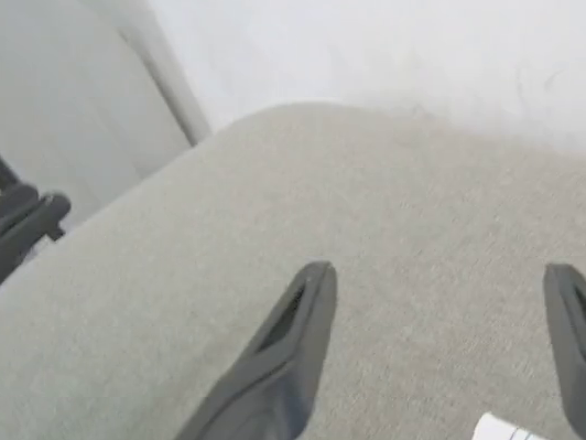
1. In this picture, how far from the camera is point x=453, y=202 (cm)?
40 cm.
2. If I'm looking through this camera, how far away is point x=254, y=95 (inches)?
38 in.
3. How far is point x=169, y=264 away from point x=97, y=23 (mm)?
761 mm.
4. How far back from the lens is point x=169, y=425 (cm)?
33 cm.
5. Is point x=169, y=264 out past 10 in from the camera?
Yes.
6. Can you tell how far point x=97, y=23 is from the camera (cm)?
109 cm.
